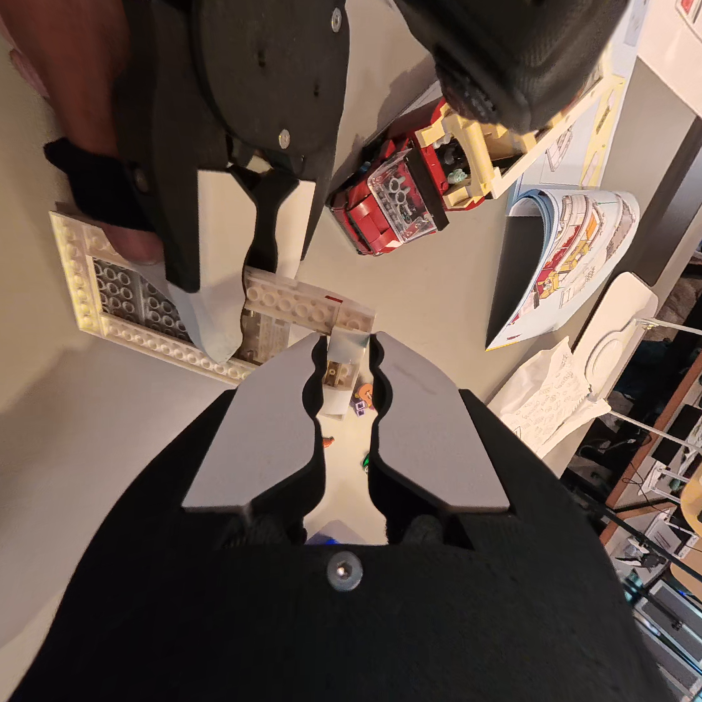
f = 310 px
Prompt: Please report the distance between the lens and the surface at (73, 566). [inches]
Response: 9.0 in

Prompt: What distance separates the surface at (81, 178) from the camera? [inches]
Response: 4.0 in

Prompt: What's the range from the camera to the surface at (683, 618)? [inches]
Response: 63.9 in

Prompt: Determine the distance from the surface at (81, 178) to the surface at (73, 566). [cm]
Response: 28.0 cm

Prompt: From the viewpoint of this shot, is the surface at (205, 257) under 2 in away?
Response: no

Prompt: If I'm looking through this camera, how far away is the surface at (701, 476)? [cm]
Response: 38.1 cm

